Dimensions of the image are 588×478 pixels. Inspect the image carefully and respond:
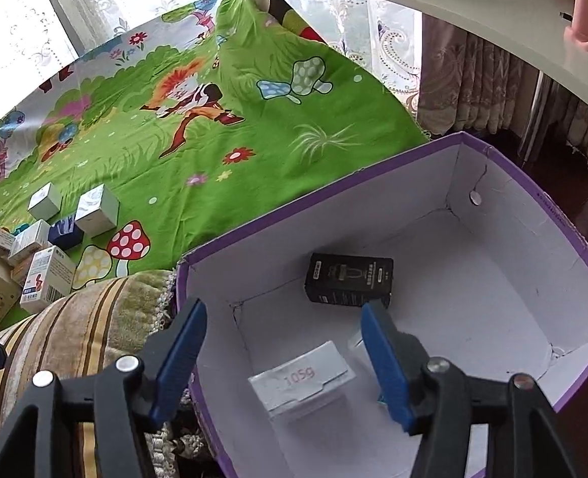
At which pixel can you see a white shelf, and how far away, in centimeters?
(506, 24), 23.7 centimeters

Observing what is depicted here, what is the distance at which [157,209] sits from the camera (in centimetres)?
30.4

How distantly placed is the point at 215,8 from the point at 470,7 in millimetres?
508

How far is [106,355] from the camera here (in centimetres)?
15.7

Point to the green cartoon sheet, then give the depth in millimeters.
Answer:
(229, 120), 371 millimeters

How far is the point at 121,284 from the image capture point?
0.216 metres

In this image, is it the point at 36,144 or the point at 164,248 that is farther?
the point at 36,144

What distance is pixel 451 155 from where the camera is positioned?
282 millimetres

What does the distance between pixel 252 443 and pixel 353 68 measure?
38.6 centimetres

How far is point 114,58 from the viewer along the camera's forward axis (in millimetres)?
526

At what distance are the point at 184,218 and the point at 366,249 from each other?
7.69 inches

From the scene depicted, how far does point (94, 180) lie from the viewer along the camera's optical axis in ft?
1.217

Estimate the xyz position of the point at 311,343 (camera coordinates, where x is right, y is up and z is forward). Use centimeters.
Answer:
(1.8, -10.3, 29.3)

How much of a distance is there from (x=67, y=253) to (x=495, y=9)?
2.132 ft

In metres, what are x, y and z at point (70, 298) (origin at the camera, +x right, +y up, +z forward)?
(-0.172, -0.049, 0.193)

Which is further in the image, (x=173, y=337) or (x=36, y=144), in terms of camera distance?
(x=36, y=144)

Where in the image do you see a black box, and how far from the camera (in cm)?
(348, 278), 28.9 cm

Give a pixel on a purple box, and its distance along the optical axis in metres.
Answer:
[532, 206], 0.220 metres

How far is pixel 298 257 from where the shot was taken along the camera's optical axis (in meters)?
0.310

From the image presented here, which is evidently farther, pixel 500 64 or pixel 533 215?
pixel 500 64

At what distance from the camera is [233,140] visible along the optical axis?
1.125 ft
